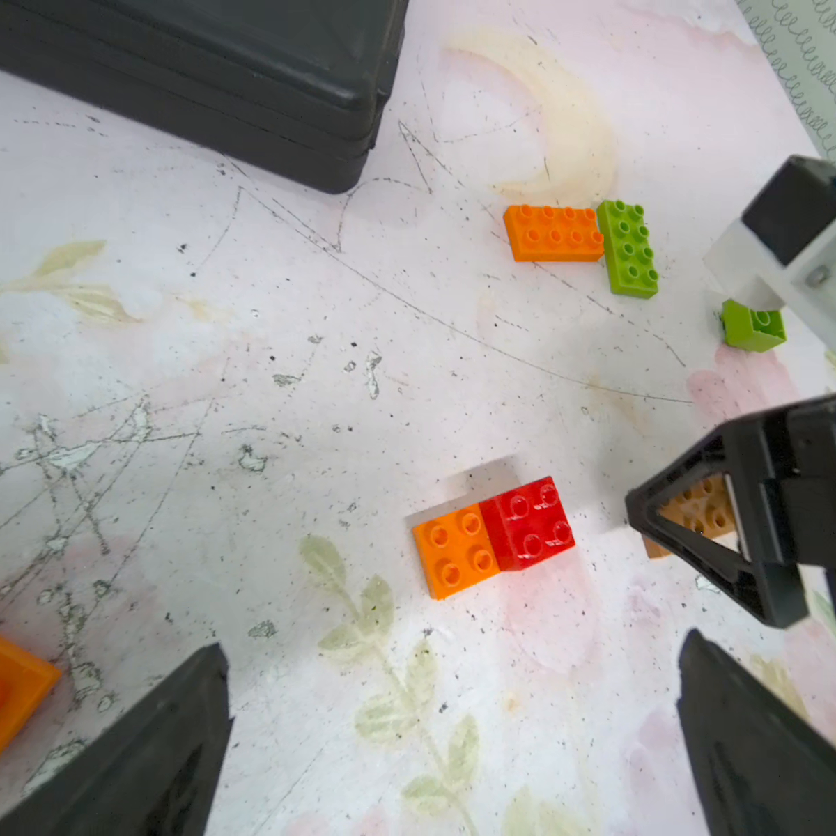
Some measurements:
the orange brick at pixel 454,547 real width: 3 cm
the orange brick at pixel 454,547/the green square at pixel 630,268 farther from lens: The green square
